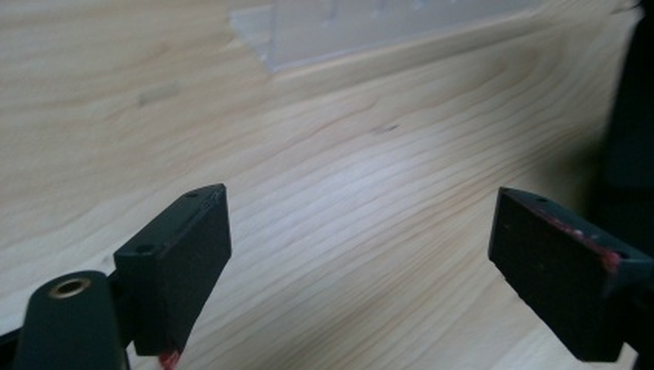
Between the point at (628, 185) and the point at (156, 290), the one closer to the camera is the point at (156, 290).
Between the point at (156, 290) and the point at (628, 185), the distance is 21.0 cm.
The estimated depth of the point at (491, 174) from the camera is 19.4 cm.
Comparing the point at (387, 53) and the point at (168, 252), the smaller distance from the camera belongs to the point at (168, 252).
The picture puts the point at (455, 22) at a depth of 27.4 cm.
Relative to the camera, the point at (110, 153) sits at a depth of 15.5 cm.
